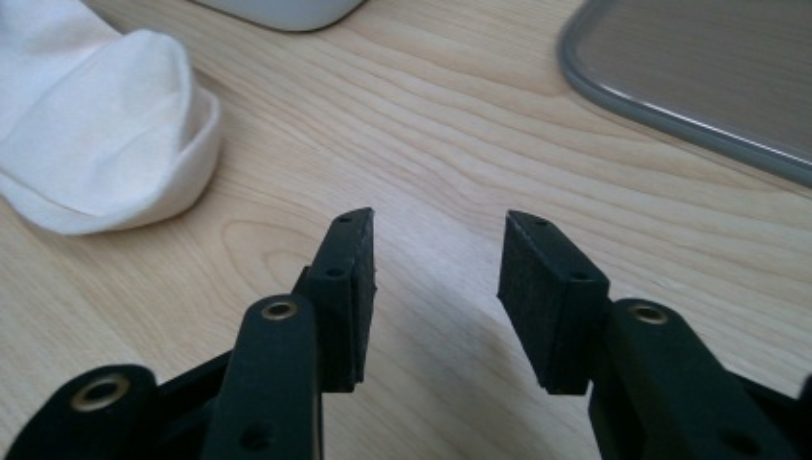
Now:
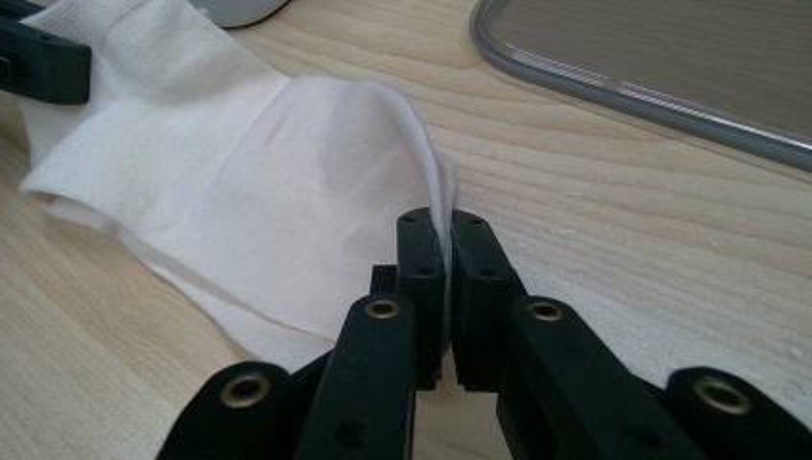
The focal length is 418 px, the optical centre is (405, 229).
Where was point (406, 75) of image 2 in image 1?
[488, 98]
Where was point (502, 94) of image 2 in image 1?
[594, 127]
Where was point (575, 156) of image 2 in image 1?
[680, 201]
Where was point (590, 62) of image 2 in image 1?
[689, 100]
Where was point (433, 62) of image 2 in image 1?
[516, 86]
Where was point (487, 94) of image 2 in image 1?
[577, 126]
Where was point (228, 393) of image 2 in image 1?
on the gripper
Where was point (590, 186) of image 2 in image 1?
[700, 237]
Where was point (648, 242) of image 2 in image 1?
[772, 305]
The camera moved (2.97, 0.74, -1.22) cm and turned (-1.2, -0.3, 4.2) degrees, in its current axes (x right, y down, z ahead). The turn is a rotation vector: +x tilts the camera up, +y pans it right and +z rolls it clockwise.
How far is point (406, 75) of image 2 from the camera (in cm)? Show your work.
Same point in image 1: (488, 98)
Lens distortion: small
With the camera's turn undone = (488, 98) rotated by (1.2, 0.3, -4.2) degrees = (481, 82)
Parallax in x = 481 - 406 = 75 px
Pixels from centre = 481 - 405 = 76 px
Depth = (focal length * move right - pixels from centre * move ahead) / parallax = (418 * 2.97 - 76 * (-1.22)) / 75 = (1241.46 - (-92.72)) / 75 = 1334.18 / 75 = 17.8 cm
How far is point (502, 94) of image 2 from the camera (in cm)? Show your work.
Same point in image 1: (594, 127)
Lens distortion: small
With the camera's turn undone = (594, 127) rotated by (1.2, 0.3, -4.2) degrees = (589, 104)
Parallax in x = 589 - 502 = 87 px
Pixels from centre = 589 - 405 = 184 px
Depth = (focal length * move right - pixels from centre * move ahead) / parallax = (418 * 2.97 - 184 * (-1.22)) / 87 = (1241.46 - (-224.48)) / 87 = 1465.94 / 87 = 16.8 cm
